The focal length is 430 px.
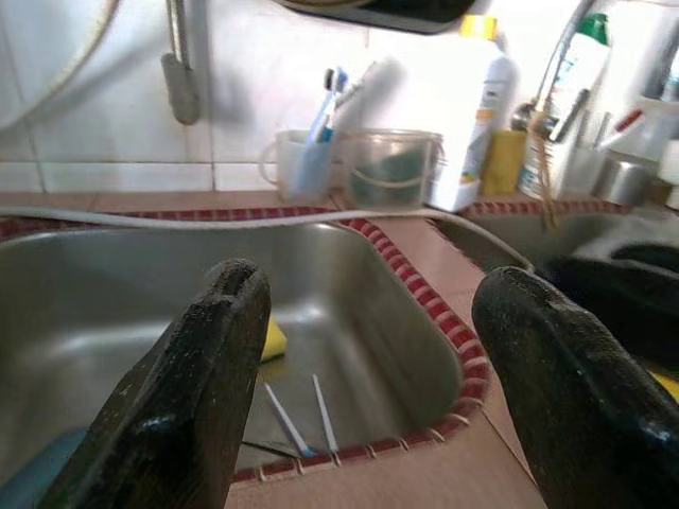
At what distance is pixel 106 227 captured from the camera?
45.2cm

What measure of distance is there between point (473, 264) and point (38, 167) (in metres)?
0.49

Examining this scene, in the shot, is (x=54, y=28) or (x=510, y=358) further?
(x=54, y=28)

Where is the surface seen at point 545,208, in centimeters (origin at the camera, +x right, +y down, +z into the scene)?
(30.2, -6.7, 63.0)

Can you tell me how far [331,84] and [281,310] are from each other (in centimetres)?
28.0

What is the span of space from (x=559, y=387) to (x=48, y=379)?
521mm

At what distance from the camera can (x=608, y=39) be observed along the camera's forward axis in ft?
1.82

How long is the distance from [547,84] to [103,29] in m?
0.55

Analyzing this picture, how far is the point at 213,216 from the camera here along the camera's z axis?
488 millimetres

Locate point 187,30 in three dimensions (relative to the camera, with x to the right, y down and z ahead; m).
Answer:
(-0.171, -0.245, 0.462)

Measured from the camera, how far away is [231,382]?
2.86 inches

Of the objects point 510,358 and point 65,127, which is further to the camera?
point 65,127

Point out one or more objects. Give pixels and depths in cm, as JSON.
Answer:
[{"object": "toothbrush cup", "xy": [299, 159], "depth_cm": 50.2}, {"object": "straws", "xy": [286, 420], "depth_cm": 43.2}]

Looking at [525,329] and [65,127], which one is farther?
[65,127]

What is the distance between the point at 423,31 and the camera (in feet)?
1.74

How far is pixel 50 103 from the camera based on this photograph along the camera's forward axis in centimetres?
45.4

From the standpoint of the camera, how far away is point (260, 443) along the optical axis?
1.348 feet

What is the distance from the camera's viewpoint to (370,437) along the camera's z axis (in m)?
0.42
